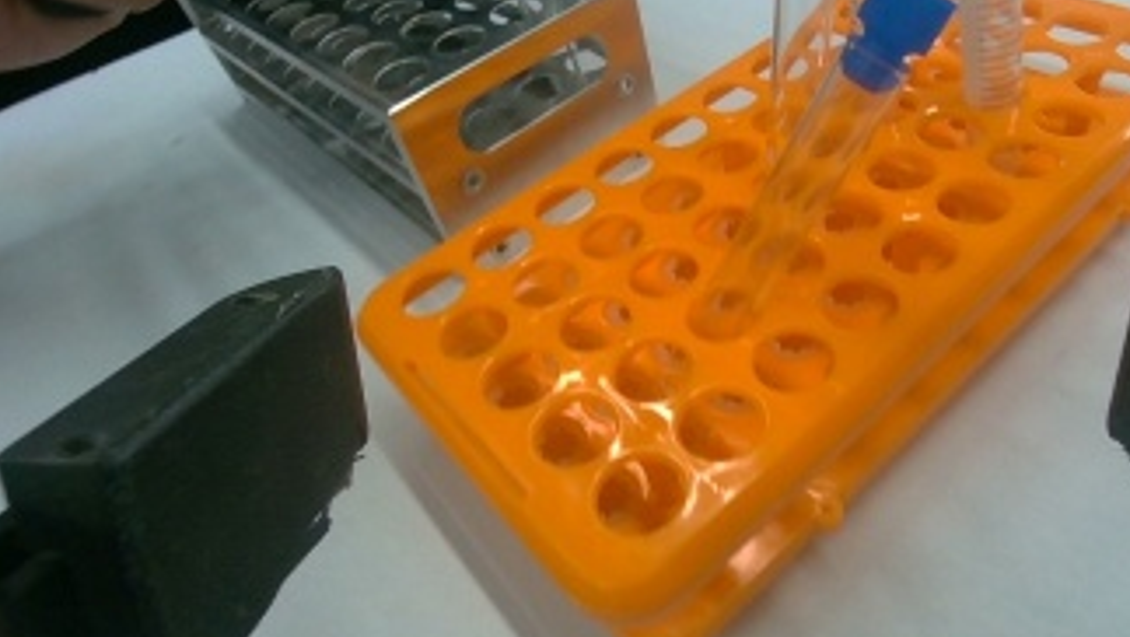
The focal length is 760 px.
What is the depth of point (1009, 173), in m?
0.205
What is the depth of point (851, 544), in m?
0.187
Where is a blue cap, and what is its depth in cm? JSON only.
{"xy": [907, 8], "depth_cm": 13.9}
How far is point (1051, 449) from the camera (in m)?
0.196
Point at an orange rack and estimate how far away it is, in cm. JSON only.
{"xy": [669, 449], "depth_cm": 15.7}
